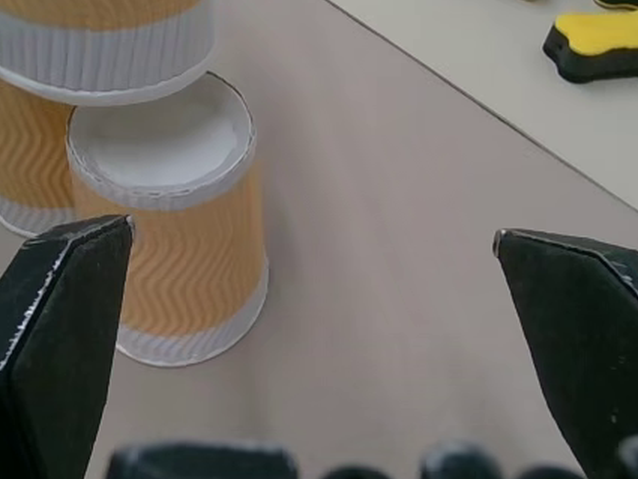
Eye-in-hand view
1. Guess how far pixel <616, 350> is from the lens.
The depth is 7.5 cm.
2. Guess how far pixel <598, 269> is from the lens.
The depth is 7.8 cm.
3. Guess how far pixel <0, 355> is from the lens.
The depth is 5.7 cm.
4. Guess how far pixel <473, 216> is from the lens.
The depth is 26.5 cm.
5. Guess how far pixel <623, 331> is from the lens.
The depth is 7.4 cm.
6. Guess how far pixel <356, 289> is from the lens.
The depth is 23.7 cm.
